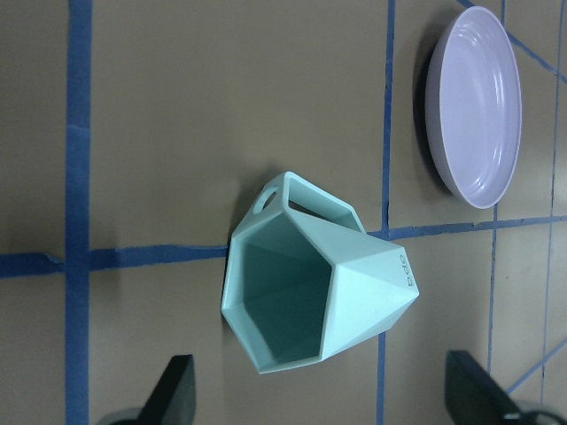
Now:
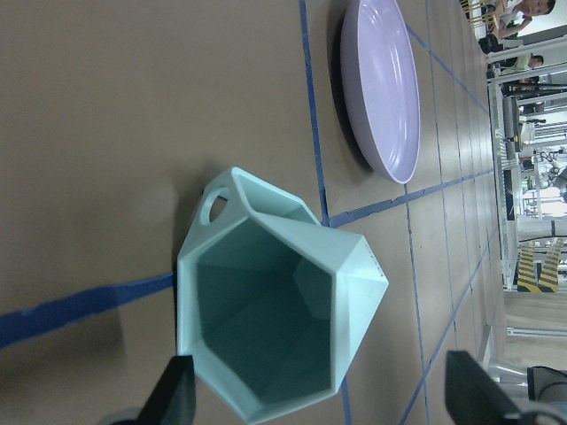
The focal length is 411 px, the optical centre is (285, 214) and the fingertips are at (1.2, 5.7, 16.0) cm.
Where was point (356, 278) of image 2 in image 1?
[366, 277]
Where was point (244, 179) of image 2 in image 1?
[295, 182]
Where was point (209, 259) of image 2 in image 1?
[255, 242]
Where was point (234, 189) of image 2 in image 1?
[281, 188]
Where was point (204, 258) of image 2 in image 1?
[251, 239]
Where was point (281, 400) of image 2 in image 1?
[289, 361]
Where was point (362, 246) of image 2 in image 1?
[395, 255]
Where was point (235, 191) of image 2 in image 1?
[281, 191]
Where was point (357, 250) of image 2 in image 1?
[382, 256]
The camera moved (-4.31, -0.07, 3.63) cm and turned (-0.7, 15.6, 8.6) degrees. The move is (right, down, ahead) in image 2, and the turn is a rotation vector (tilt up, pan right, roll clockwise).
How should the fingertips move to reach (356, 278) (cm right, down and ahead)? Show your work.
In image 1: (366, 277)
Lens distortion: small
Without the rotation = (366, 277) rotated by (0.7, -15.6, -8.6) degrees = (261, 266)
Shift in x = 261 − 356 = -95 px
Pixels from centre = 261 − 285 = -24 px
Depth = (focal length × move right − pixels from centre × move ahead) / shift = (411 × (-4.31) − (-24) × 3.63) / (-95) = (-1771.41 − (-87.12)) / (-95) = -1684.29 / (-95) = 17.7 cm
Right of the camera = (x − centre x) × depth / focal length = (356 − 285) × 17.7 / 411 = 3.1 cm
Down from the camera = (y − centre y) × depth / focal length = (278 − 214) × 17.7 / 411 = 2.8 cm
From the fingertips = (right, down, depth) − fingertips = (3.1, 2.8, 17.7) − (1.2, 5.7, 16.0) = (1.9, -2.9, 1.7) cm
Between the fingers? no
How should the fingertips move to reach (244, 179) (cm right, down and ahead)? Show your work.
In image 1: (295, 182)
Lens distortion: small
Without the rotation = (295, 182) rotated by (0.7, -15.6, -8.6) degrees = (176, 183)
Shift in x = 176 − 244 = -68 px
Pixels from centre = 176 − 285 = -109 px
Depth = (focal length × move right − pixels from centre × move ahead) / shift = (411 × (-4.31) − (-109) × 3.63) / (-68) = (-1771.41 − (-395.67)) / (-68) = -1375.74 / (-68) = 20.2 cm
Right of the camera = (x − centre x) × depth / focal length = (244 − 285) × 20.2 / 411 = -2.0 cm
Down from the camera = (y − centre y) × depth / focal length = (179 − 214) × 20.2 / 411 = -1.7 cm
From the fingertips = (right, down, depth) − fingertips = (-2.0, -1.7, 20.2) − (1.2, 5.7, 16.0) = (-3.2, -7.4, 4.2) cm
Between the fingers? no
